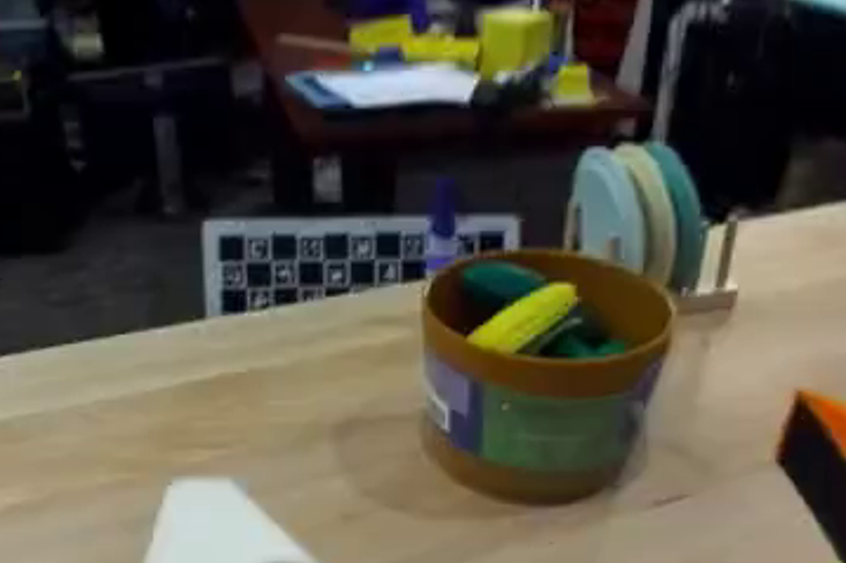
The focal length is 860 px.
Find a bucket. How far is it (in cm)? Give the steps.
Location: (531, 420)
Opposite edges: (426, 361), (650, 389)
Apparent span = √((650 − 426)² + (389 − 361)²) = 226 px
True span ≈ 11.9 cm
Distance = focal length × true span / apparent span = 860 × 11.9 / 226 = 45.3 cm
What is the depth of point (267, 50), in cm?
204.6
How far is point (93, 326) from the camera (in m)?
2.624
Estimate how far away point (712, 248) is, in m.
0.781
